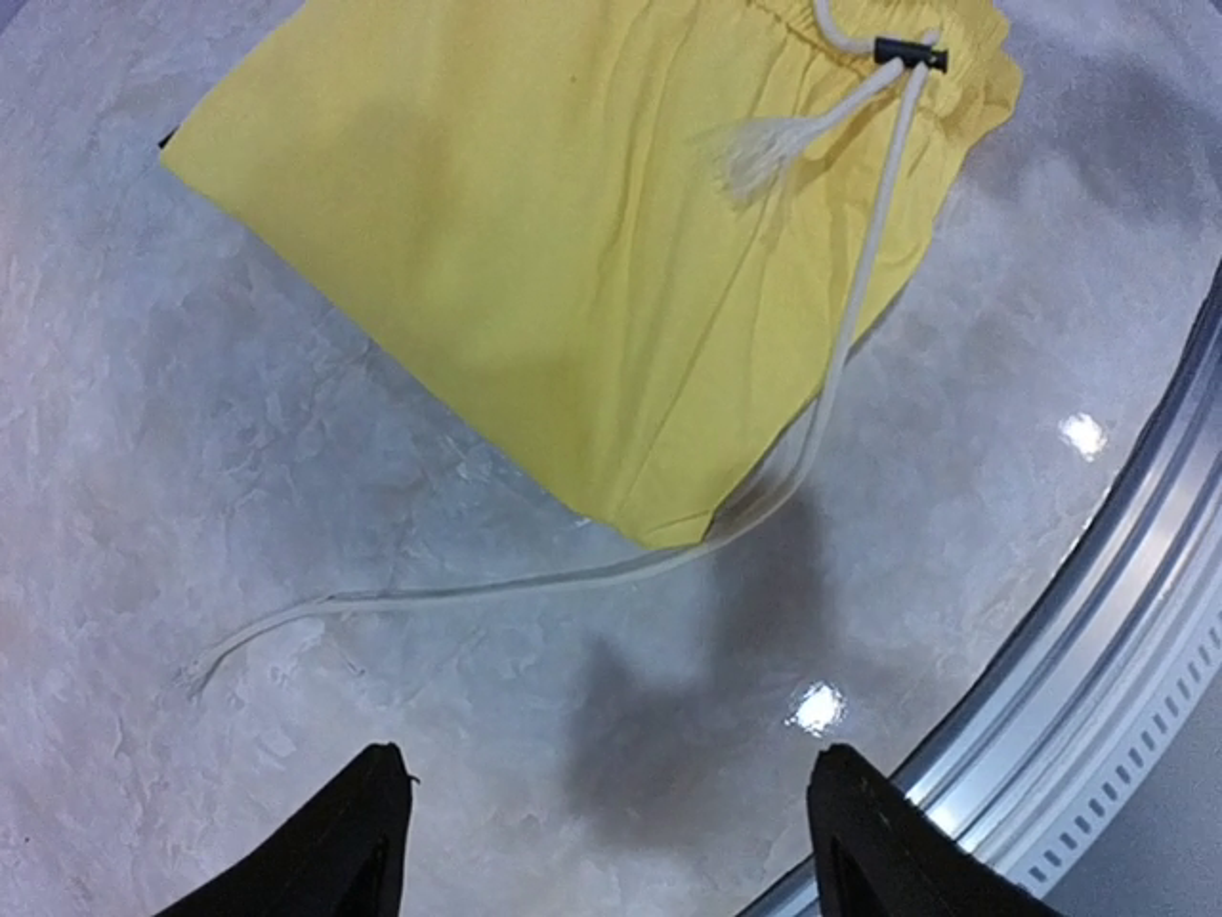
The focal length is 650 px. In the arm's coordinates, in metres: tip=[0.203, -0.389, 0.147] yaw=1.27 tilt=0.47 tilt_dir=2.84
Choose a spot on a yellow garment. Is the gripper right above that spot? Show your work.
Yellow garment: pixel (485, 172)
Spot straight below the gripper: (608, 606)
Error right in the picture ≈ -0.039 m
Error up in the picture ≈ 0.146 m
Picture right, in the arm's axes = (cos(yaw), sin(yaw)) = (cos(1.27), sin(1.27)) = (0.296, 0.955)
Picture up, in the arm's axes = (-sin(yaw), cos(yaw)) = (-0.955, 0.296)
Move = error right × picture right + error up × picture up = -0.039 × (0.296, 0.955) + 0.146 × (-0.955, 0.296) = (-0.151, 0.006) m
Target = tip + move = (0.203, -0.389) + (-0.151, 0.006) = (0.052, -0.383) m
Distance to move = √((-0.151)² + 0.006²) = 0.151 m
Lined up (within 0.02 m)? 0.151 ≥ 0.02, so no
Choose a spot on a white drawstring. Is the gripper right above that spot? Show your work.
White drawstring: pixel (766, 148)
Spot straight below the gripper: (608, 606)
Error right in the picture ≈ 0.049 m
Error up in the picture ≈ 0.150 m
Picture right, in the arm's axes = (cos(yaw), sin(yaw)) = (cos(1.27), sin(1.27)) = (0.296, 0.955)
Picture up, in the arm's axes = (-sin(yaw), cos(yaw)) = (-0.955, 0.296)
Move = error right × picture right + error up × picture up = 0.049 × (0.296, 0.955) + 0.150 × (-0.955, 0.296) = (-0.129, 0.091) m
Target = tip + move = (0.203, -0.389) + (-0.129, 0.091) = (0.074, -0.298) m
Distance to move = √((-0.129)² + 0.091²) = 0.158 m
Lined up (within 0.02 m)? 0.158 ≥ 0.02, so no
